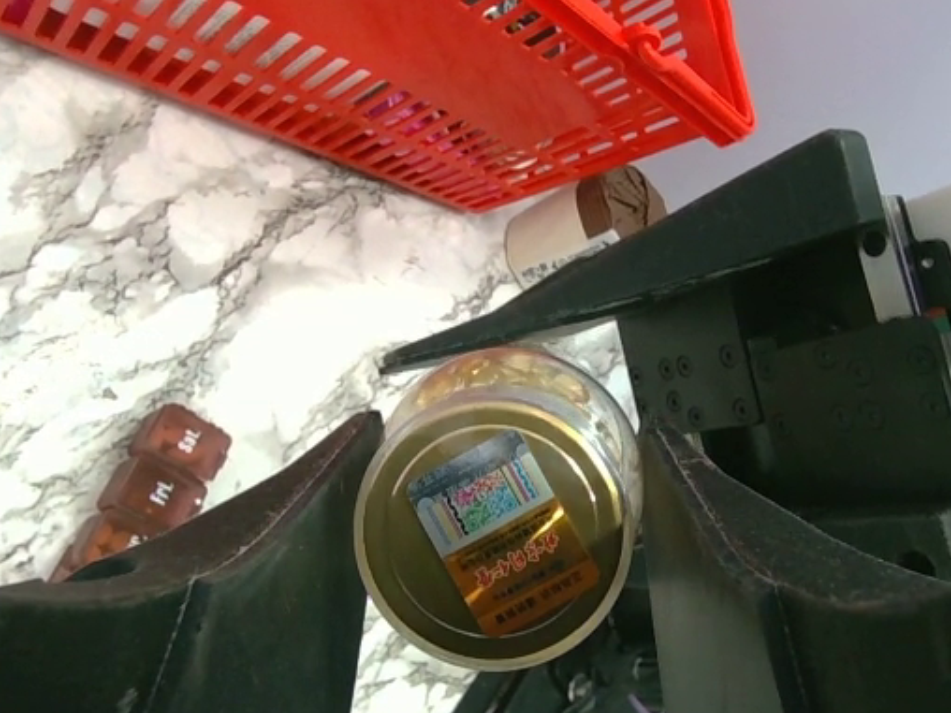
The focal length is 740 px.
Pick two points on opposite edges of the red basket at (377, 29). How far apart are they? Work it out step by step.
True span ≈ 42.4 cm
Opposite edges: (38, 44), (734, 44)
Span in pixels = 734 - 38 = 696 px
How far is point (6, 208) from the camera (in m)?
0.347
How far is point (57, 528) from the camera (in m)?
0.325
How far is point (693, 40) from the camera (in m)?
0.534
